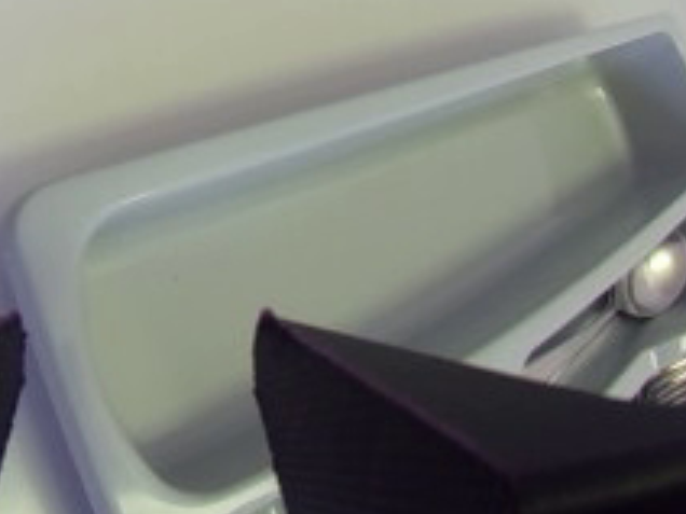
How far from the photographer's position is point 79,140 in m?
0.196

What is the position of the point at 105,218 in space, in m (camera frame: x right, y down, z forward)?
(-0.054, -0.008, 0.163)

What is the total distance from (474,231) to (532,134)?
73mm

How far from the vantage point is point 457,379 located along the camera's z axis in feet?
0.299

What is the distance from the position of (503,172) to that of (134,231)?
178 mm

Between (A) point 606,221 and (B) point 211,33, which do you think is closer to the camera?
(B) point 211,33

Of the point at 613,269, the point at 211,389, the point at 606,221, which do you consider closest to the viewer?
the point at 211,389

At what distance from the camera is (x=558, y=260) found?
29.2 cm

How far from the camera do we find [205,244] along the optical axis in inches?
8.43

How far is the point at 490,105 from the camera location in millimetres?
317

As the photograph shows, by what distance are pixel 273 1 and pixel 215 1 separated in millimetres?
26

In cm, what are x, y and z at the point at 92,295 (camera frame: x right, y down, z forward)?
(-6.6, 1.1, 18.8)

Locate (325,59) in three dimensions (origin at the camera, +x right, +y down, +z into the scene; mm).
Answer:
(-5, -72, 264)

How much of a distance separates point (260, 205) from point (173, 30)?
0.063 m

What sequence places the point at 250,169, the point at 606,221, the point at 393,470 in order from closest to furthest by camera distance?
the point at 393,470 < the point at 250,169 < the point at 606,221

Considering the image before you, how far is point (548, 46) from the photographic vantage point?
0.879ft

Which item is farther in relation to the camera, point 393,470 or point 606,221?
point 606,221

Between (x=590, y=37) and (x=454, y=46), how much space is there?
2.46 inches

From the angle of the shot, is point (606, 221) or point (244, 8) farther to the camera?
point (606, 221)

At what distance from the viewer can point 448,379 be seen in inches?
3.57

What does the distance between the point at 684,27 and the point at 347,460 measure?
0.561 meters

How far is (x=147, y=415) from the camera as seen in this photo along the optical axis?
19.4cm

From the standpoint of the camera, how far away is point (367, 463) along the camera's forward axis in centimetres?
8.9
